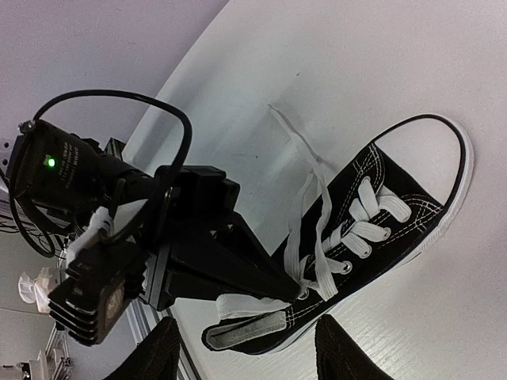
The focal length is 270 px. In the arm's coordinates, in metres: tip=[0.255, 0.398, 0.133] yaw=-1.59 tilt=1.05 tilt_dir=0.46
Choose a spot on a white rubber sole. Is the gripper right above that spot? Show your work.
White rubber sole: at (447, 218)
Going straight down, the gripper lands at: (356, 309)
Offset right in the image ≈ 0.079 m
Offset up in the image ≈ 0.049 m
Image right, in the arm's axes = (cos(yaw), sin(yaw)) = (cos(-1.59), sin(-1.59)) = (-0.019, -1.000)
Image up, in the arm's axes = (-sin(yaw), cos(yaw)) = (1.000, -0.019)
Move = offset right × image right + offset up × image up = 0.079 × (-0.019, -1.000) + 0.049 × (1.000, -0.019) = (0.047, -0.080) m
Goal = tip + move = (0.255, 0.398) + (0.047, -0.080) = (0.302, 0.318) m
Length of the move = √(0.047² + (-0.080)²) = 0.093 m
Lined up (within 0.02 m)? 0.093 ≥ 0.02, so no
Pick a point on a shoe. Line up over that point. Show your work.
Shoe: at (393, 201)
Going straight down, the gripper lands at: (356, 309)
Offset right in the image ≈ 0.047 m
Offset up in the image ≈ 0.062 m
Image right, in the arm's axes = (cos(yaw), sin(yaw)) = (cos(-1.59), sin(-1.59)) = (-0.019, -1.000)
Image up, in the arm's axes = (-sin(yaw), cos(yaw)) = (1.000, -0.019)
Move = offset right × image right + offset up × image up = 0.047 × (-0.019, -1.000) + 0.062 × (1.000, -0.019) = (0.061, -0.048) m
Goal = tip + move = (0.255, 0.398) + (0.061, -0.048) = (0.316, 0.350) m
Length of the move = √(0.061² + (-0.048)²) = 0.078 m
Lined up already (within 0.02 m)? 0.078 ≥ 0.02, so no
